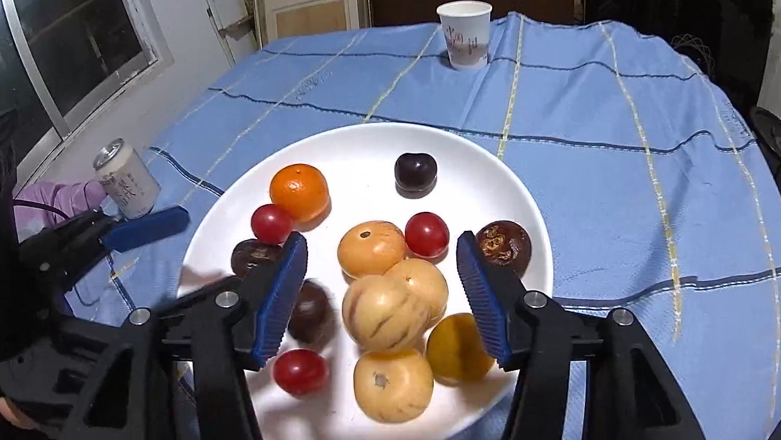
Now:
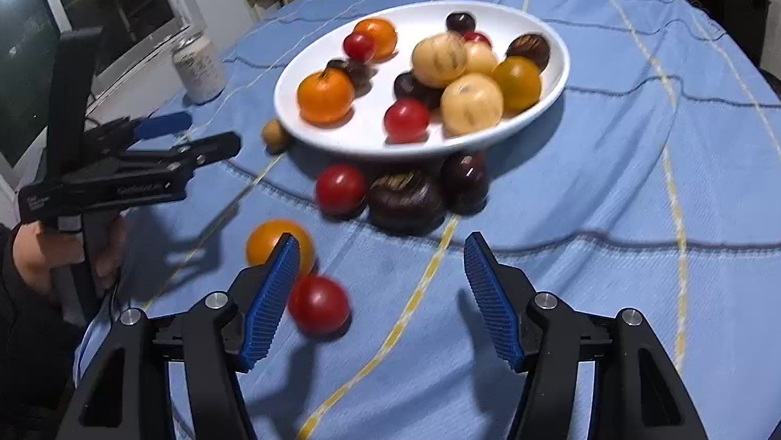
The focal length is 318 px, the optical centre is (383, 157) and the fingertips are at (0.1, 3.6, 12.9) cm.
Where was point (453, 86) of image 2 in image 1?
[367, 369]
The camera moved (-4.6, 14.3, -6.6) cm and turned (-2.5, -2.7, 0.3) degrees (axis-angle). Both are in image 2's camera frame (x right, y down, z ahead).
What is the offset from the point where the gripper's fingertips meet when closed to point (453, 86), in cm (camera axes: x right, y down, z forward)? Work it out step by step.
Match in image 1: (367, 369)
Lens distortion: too large to triangulate
Depth by eye ≈ 20.2 cm
Right of the camera ≈ 4.6 cm
Down from the camera ≈ -4.7 cm
Offset = (right, down, depth) - fingertips = (4.6, -4.7, 20.2) - (0.1, 3.6, 12.9) = (4.5, -8.3, 7.3) cm
Would the fingertips close on that exact spot? no
